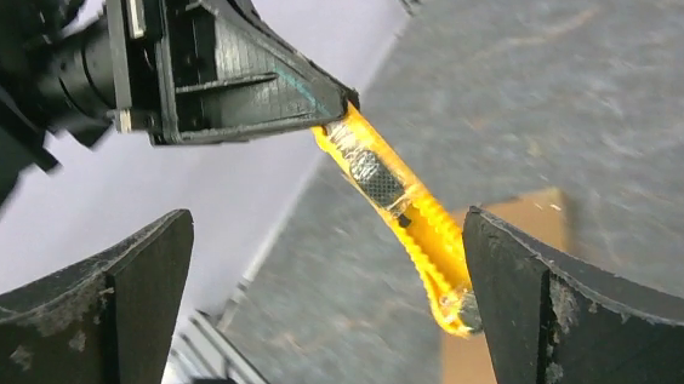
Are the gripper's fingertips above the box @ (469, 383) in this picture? Yes.
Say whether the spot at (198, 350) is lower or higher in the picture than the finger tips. The spot at (198, 350) is lower in the picture.
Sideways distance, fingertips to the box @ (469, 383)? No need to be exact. My estimate is 0.13 metres to the right.
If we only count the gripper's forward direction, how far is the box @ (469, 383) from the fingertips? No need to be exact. That'd be 0.04 metres.
